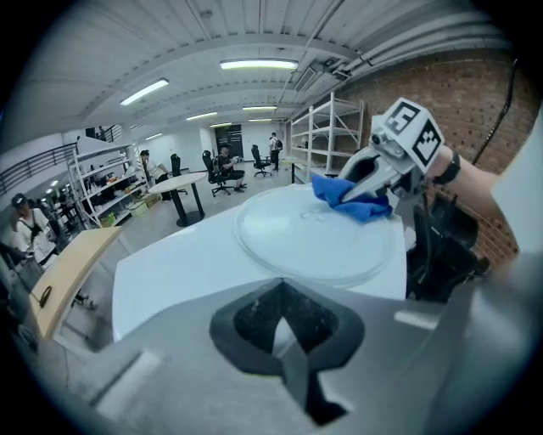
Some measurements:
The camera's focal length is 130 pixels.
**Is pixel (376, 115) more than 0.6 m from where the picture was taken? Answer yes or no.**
Yes

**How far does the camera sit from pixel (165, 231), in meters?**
1.822 m

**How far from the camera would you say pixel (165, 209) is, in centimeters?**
255.5 cm

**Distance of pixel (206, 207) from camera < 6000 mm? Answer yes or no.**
Yes

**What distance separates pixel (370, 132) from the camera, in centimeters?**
152.9 cm

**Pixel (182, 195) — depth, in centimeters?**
320.9 cm

